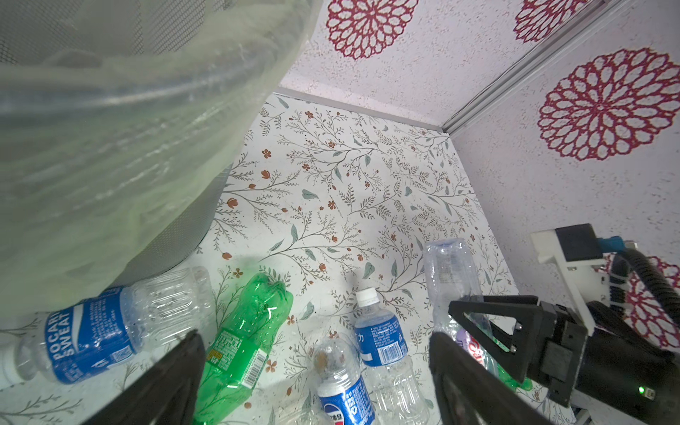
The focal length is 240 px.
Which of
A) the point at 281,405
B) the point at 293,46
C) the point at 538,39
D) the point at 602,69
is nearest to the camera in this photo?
the point at 293,46

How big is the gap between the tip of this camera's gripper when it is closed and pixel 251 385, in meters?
0.19

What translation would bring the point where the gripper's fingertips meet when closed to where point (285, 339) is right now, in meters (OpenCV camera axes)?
(-0.049, 0.105, 0.212)

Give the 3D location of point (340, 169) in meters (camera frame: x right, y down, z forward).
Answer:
(0.032, -0.076, 0.463)

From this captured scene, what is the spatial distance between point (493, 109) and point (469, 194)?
23.7 centimetres

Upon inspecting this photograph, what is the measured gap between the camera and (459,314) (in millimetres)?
258

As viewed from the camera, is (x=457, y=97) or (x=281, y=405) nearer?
(x=281, y=405)

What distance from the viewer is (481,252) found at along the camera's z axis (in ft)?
1.82

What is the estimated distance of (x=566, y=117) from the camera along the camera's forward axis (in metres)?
0.53

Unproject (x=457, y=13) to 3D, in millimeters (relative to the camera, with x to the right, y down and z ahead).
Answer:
(256, -353, 454)

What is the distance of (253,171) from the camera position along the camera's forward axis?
1.247 ft

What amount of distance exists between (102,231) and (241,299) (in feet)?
0.66

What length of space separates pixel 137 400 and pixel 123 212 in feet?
0.19

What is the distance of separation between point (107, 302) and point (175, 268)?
3.16 inches

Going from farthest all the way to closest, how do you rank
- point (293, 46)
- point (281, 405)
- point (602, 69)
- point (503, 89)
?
point (503, 89)
point (602, 69)
point (281, 405)
point (293, 46)

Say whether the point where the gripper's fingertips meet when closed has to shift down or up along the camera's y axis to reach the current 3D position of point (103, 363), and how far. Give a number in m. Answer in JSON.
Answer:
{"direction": "down", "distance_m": 0.067}

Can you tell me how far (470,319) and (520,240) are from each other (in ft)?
1.65

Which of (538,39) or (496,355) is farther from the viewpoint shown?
(538,39)

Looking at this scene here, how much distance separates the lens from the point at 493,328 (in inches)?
9.95

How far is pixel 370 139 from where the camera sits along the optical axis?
540mm

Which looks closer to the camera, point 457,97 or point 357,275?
point 357,275

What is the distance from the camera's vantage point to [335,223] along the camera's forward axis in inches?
16.09

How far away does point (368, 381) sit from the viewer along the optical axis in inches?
12.12

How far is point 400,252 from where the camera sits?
0.45 metres

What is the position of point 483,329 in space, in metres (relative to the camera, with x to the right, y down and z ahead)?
(0.167, 0.117, 0.248)

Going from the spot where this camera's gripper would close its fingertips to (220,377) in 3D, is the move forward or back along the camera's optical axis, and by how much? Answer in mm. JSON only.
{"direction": "forward", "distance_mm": 125}

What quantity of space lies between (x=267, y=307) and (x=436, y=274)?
0.20m
